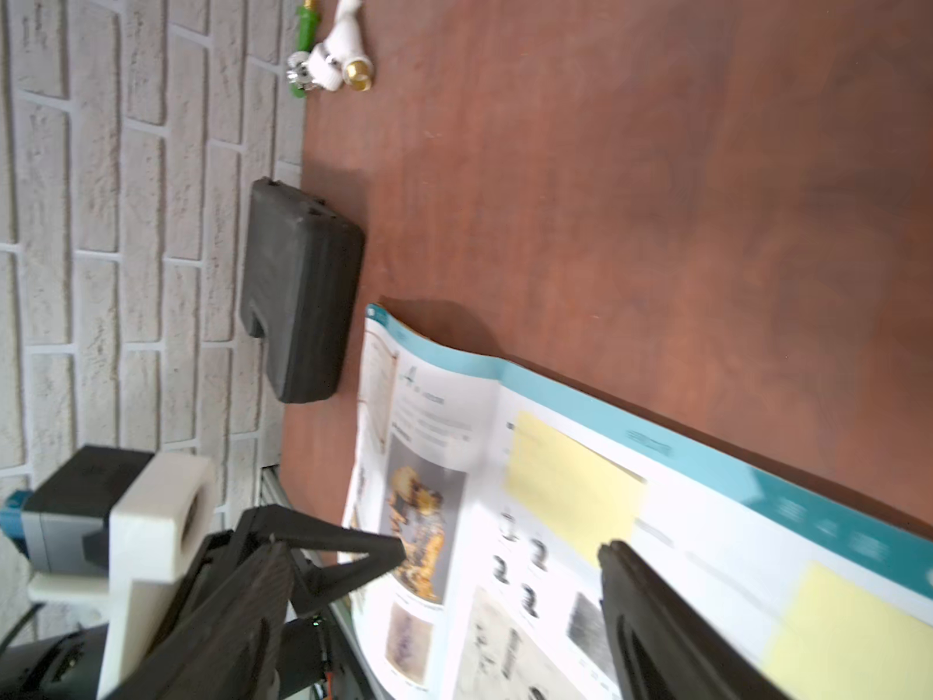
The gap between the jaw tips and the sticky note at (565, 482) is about 13.3 centimetres.
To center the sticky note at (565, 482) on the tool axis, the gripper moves 6.2 centimetres right and 6.8 centimetres down.
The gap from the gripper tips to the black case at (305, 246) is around 33.4 centimetres.
